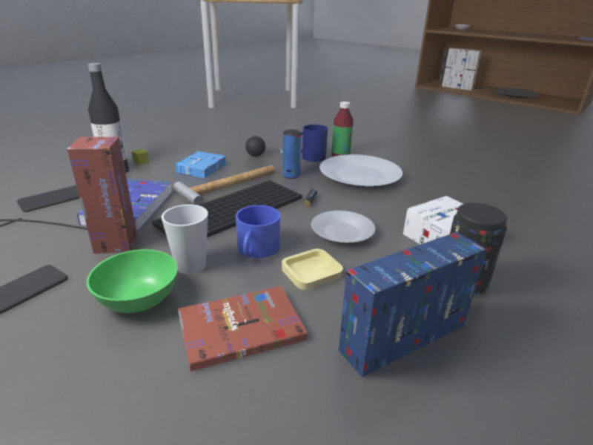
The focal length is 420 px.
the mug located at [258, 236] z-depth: 832 millimetres
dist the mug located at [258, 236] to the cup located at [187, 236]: 144 millimetres
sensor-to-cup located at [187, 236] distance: 755 millimetres
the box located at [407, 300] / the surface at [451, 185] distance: 731 millimetres
